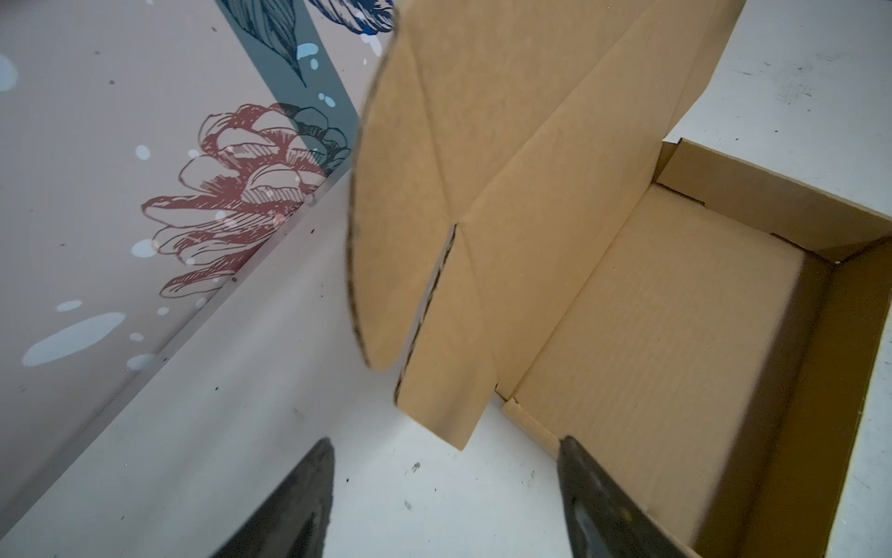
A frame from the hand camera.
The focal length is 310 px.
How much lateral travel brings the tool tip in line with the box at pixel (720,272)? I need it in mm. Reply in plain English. The side offset from the fingertips to the box at pixel (720,272) works out to 250 mm to the right.
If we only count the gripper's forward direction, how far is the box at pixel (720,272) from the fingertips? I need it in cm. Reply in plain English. The forward offset of the box at pixel (720,272) from the gripper's fingertips along the approach axis is 19.0 cm.
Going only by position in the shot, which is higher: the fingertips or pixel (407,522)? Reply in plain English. In the shot, the fingertips appear higher than pixel (407,522).
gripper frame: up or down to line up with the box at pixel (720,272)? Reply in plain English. In the gripper's frame, the vertical direction toward the box at pixel (720,272) is down.
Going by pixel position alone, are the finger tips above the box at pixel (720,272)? No.
